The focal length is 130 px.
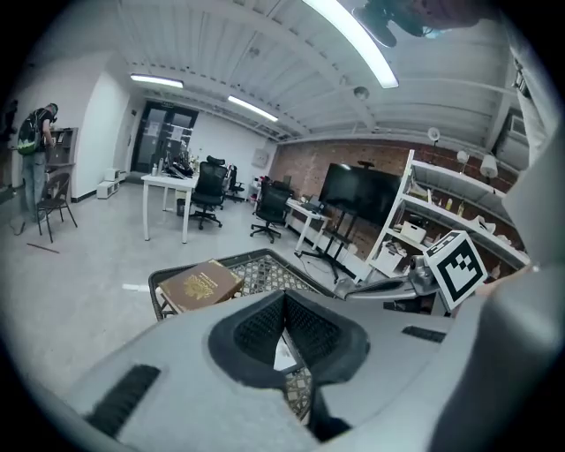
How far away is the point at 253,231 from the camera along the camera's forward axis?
2.384 metres

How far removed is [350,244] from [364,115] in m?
2.369

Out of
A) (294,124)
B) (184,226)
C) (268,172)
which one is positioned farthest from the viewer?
(268,172)

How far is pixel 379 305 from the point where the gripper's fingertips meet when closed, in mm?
134

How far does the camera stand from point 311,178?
10.689 feet

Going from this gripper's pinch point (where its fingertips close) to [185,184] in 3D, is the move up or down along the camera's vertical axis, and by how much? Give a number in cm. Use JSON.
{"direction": "up", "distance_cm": 53.2}

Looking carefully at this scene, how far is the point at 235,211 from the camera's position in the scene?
343.0cm

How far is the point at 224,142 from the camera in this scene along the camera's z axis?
396.8 centimetres

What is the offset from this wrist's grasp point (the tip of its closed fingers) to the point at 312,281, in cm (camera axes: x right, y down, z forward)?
(14.4, 22.5, 51.9)

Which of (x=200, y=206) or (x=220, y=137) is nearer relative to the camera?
(x=200, y=206)

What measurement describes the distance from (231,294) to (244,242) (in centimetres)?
177.9

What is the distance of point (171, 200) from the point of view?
2571mm

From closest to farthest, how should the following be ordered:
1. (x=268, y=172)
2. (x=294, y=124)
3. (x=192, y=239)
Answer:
(x=192, y=239) → (x=294, y=124) → (x=268, y=172)

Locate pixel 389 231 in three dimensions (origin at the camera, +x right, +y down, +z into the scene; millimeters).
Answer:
(1194, 69, 1252)

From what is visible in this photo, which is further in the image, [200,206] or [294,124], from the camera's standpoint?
[294,124]

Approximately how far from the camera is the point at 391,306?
125mm

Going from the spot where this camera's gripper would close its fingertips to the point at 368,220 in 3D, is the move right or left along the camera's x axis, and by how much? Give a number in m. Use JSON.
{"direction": "right", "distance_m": 1.150}

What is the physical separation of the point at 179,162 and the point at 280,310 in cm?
297.7

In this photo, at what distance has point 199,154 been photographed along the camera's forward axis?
372.7 centimetres

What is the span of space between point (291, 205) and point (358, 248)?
59.65 inches

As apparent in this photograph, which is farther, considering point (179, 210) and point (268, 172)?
point (268, 172)

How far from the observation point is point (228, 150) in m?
4.139

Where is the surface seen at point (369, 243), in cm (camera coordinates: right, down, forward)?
(144.8, 29.5, 198.6)

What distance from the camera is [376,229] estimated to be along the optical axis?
6.258 feet

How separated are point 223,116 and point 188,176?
3.095 meters

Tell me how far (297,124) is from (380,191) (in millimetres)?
3070

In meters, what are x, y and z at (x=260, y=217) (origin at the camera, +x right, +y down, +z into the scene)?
(-0.383, -0.141, 2.323)
